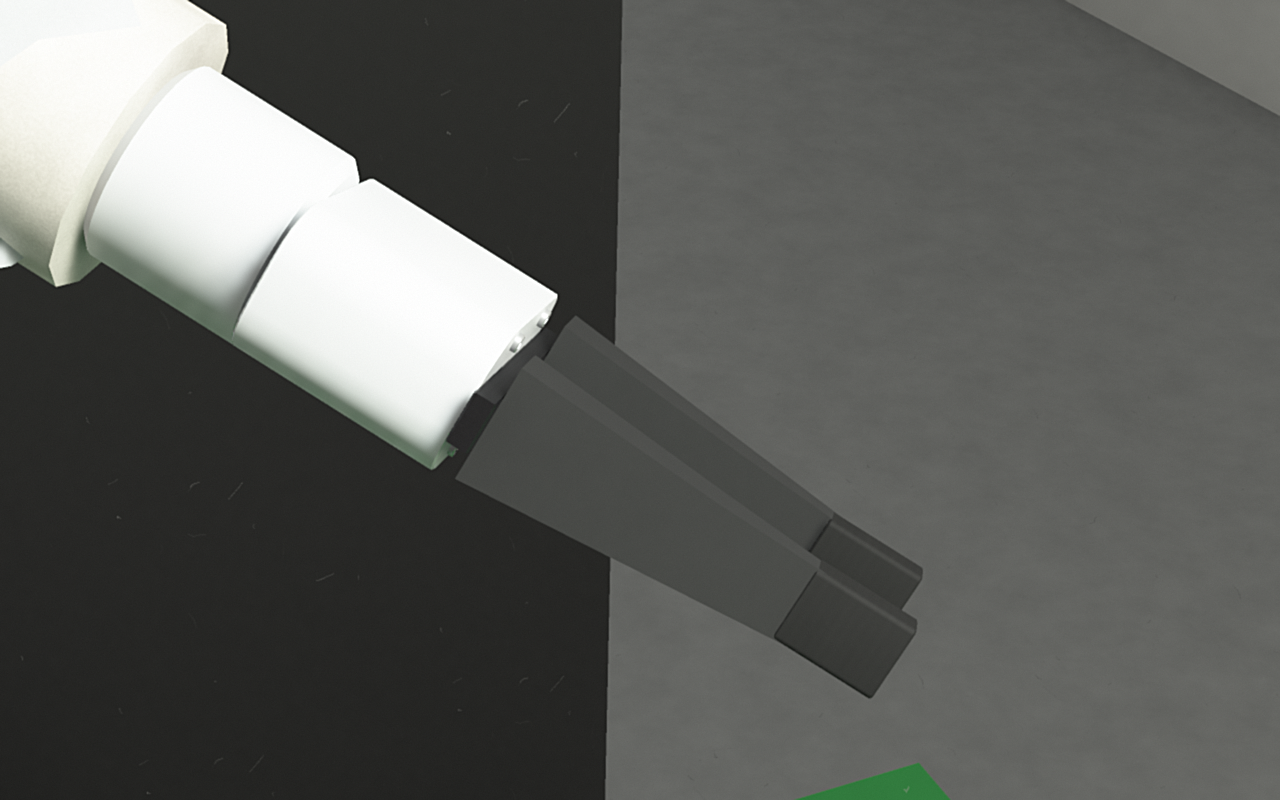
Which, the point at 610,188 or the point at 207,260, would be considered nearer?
the point at 207,260

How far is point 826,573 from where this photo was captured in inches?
21.65

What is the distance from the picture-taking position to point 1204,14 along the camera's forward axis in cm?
343.6

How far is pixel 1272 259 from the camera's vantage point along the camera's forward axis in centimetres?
297.8

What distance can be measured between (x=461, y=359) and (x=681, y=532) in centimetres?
6.4

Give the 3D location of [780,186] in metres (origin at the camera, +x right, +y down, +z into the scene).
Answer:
(0.184, -0.280, 3.121)

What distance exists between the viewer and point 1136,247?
2.997m

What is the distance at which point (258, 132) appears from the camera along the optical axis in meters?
0.562

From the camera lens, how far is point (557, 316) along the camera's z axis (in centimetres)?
123.5

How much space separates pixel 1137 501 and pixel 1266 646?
0.260 m

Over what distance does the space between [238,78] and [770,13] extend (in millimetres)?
2604

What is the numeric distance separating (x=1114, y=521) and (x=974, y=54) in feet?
4.011

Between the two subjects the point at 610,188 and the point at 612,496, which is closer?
the point at 612,496

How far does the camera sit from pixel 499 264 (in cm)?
59.4

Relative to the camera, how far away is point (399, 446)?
553mm

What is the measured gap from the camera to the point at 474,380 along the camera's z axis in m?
0.541

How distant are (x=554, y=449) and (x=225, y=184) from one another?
99 mm

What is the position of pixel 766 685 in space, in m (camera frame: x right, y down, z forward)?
(0.118, 0.266, 2.221)

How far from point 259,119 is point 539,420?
0.330 feet

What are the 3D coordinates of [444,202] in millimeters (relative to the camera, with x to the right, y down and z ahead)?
(-96, -97, 1172)
